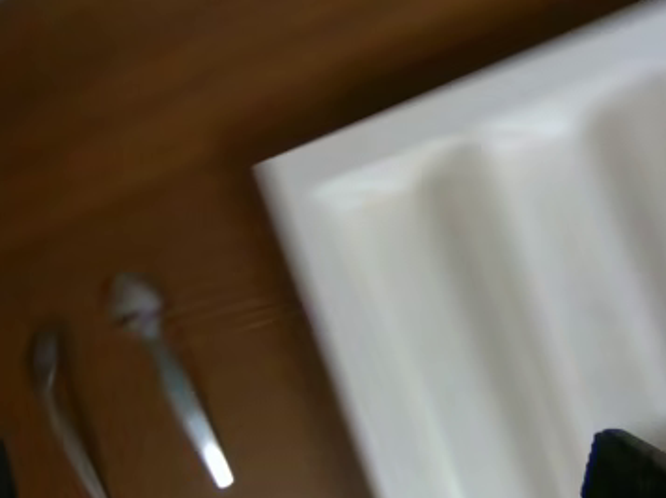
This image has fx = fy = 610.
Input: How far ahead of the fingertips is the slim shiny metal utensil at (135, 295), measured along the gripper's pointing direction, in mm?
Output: Something like 244 millimetres.
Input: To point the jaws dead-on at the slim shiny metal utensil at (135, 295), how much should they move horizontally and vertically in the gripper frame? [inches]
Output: It's 4.0 inches to the left and 4.4 inches down.
